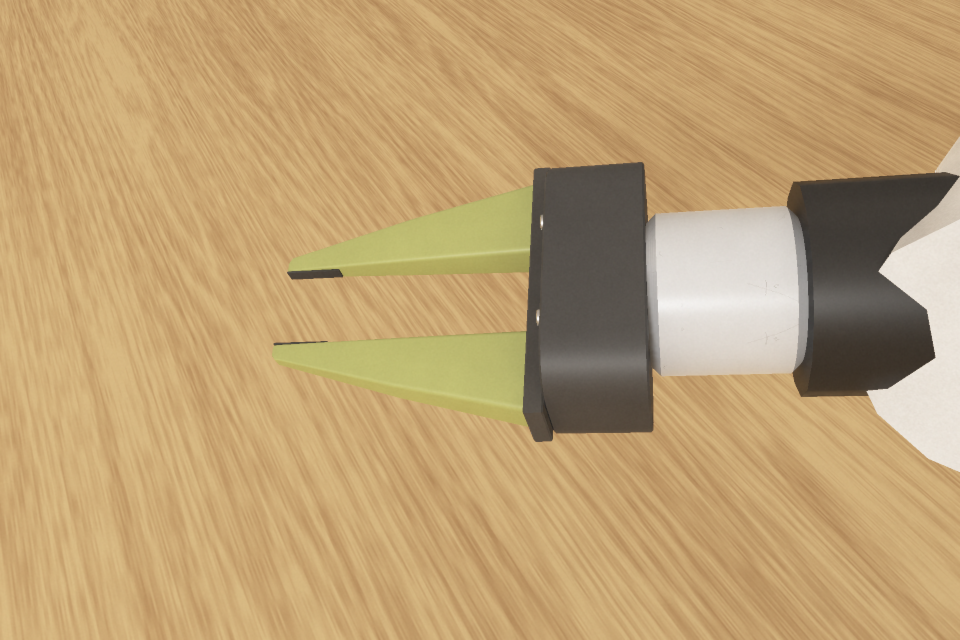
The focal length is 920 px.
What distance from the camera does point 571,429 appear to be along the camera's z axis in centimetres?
28.3

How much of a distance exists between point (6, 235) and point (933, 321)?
1.904 ft

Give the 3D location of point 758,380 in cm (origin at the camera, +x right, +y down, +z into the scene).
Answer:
(15.8, 3.4, 52.2)

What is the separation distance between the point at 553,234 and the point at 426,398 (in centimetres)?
6.5

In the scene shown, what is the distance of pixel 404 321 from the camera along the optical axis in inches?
21.89

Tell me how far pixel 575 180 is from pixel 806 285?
76mm

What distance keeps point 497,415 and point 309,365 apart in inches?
2.54

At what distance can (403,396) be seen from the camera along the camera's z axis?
0.292m

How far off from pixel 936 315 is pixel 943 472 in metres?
0.267

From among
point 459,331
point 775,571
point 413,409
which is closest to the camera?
point 775,571

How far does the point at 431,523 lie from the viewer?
1.431 feet

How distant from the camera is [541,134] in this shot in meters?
0.753

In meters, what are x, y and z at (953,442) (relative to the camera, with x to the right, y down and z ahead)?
(0.134, 0.035, 0.259)

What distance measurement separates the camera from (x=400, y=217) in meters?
0.648

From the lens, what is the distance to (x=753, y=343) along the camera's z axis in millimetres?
264

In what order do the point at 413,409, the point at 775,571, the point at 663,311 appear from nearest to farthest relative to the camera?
the point at 663,311, the point at 775,571, the point at 413,409

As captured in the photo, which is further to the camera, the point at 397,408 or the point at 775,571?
the point at 397,408

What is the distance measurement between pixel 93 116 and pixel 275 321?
331 millimetres

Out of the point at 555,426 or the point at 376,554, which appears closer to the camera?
the point at 555,426

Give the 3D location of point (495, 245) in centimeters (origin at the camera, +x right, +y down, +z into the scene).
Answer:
(0.5, -2.5, 30.2)

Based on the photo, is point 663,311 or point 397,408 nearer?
point 663,311

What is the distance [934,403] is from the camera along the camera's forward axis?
0.256 m

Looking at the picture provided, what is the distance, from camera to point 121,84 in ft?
2.651
